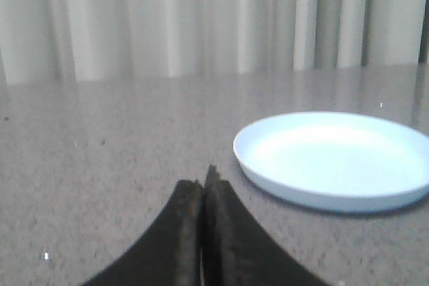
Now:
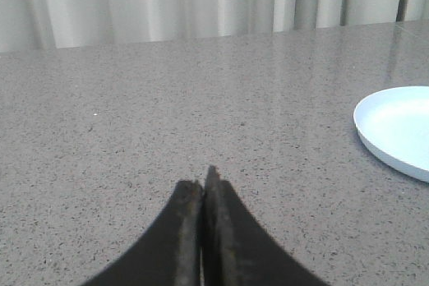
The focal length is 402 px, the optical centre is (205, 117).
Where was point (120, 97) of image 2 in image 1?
[136, 118]
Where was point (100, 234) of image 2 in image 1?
[104, 233]
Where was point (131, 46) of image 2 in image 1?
[149, 80]
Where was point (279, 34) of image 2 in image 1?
[299, 72]
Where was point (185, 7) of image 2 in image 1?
[205, 45]
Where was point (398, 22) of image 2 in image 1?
[420, 64]
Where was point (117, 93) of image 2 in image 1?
[132, 114]
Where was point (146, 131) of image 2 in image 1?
[161, 145]
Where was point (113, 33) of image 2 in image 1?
[133, 68]
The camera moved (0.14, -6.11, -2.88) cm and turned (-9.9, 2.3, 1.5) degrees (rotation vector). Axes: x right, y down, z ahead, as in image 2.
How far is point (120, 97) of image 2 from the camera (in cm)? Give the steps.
In image 1: (136, 118)
Lens distortion: small
With the camera's turn undone = (136, 118) rotated by (9.9, -2.3, -1.5) degrees = (117, 50)
Disparity in y = 50 - 97 = -47 px
Pixels from centre = 50 - 117 = -67 px
Depth = (focal length * move down - pixels from centre * move ahead) / disparity = (402 * (-6.11) - (-67) * (-2.88)) / (-47) = (-2456.22 - 192.96) / (-47) = -2649.18 / (-47) = 56.4 cm
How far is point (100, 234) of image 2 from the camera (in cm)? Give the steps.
In image 1: (104, 233)
Lens distortion: small
With the camera's turn undone = (104, 233) rotated by (9.9, -2.3, -1.5) degrees = (93, 164)
Disparity in y = 164 - 234 = -70 px
Pixels from centre = 164 - 117 = 47 px
Depth = (focal length * move down - pixels from centre * move ahead) / disparity = (402 * (-6.11) - 47 * (-2.88)) / (-70) = (-2456.22 - (-135.36)) / (-70) = -2320.86 / (-70) = 33.2 cm
